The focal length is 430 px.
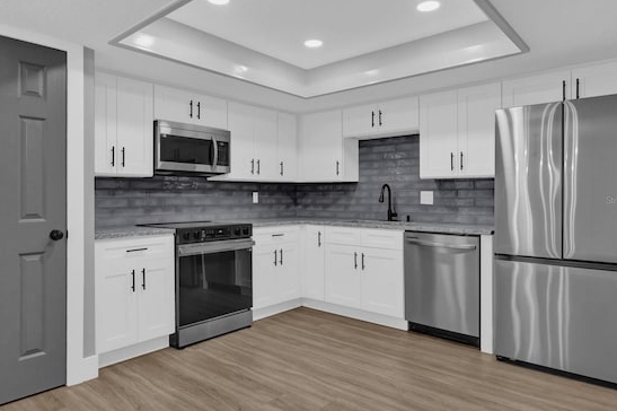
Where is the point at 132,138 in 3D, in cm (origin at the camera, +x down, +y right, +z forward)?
(-54, -143, 341)

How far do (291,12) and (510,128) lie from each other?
70.8 inches

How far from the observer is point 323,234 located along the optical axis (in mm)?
4513

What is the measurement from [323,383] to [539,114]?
2392 millimetres

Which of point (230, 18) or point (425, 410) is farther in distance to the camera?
point (230, 18)

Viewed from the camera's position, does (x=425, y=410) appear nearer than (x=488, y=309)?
Yes

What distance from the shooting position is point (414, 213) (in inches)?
178

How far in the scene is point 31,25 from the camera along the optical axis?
241 centimetres

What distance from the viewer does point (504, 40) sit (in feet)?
9.78

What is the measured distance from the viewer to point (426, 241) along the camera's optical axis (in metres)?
3.76

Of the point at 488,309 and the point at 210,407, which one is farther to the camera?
the point at 488,309

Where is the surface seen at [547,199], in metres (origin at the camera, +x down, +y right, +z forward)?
(-0.04, 1.66, 3.08)

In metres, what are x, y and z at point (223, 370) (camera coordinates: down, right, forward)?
(1.16, -0.60, 3.01)

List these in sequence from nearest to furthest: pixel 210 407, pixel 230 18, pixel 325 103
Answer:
pixel 210 407, pixel 230 18, pixel 325 103

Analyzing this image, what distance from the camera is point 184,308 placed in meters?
3.46

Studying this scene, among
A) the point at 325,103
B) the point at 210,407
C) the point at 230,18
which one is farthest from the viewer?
the point at 325,103

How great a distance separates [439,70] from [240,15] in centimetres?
155

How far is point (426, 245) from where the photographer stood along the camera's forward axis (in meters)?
3.76

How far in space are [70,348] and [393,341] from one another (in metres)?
2.47

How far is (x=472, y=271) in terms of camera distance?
3.54 meters

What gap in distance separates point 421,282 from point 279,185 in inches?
88.8

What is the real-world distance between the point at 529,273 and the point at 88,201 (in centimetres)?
312

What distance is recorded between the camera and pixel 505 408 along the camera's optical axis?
2.56 m
